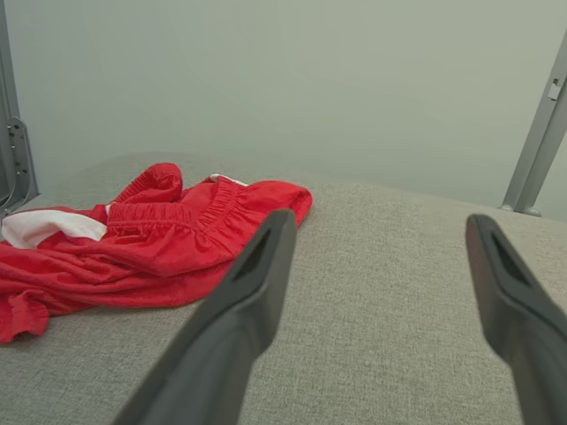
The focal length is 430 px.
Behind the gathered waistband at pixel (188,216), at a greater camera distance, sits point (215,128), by 435 millimeters.
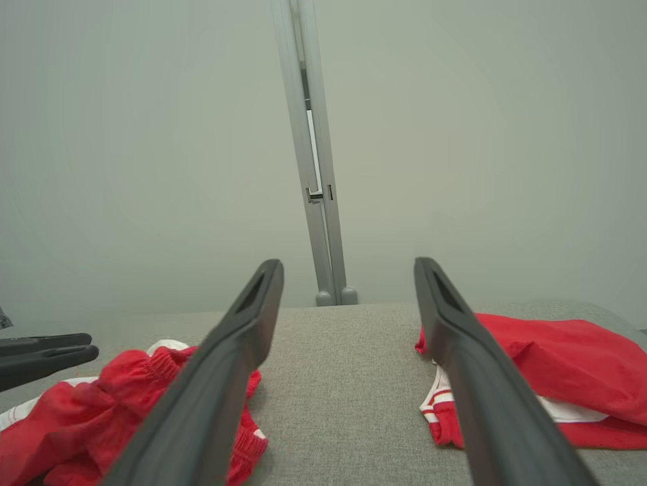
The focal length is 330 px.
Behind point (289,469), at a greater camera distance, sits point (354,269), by 504 millimeters.
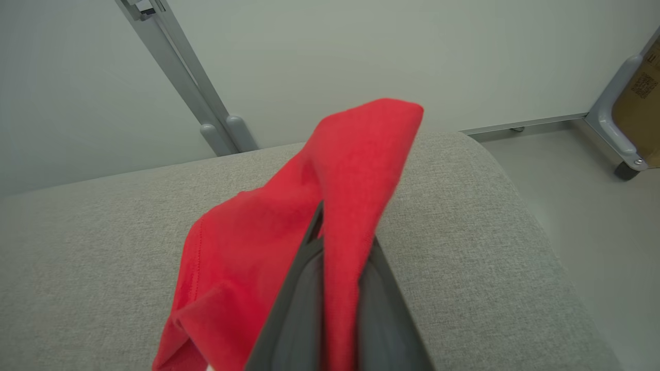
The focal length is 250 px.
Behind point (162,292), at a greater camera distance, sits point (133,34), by 238 millimeters.
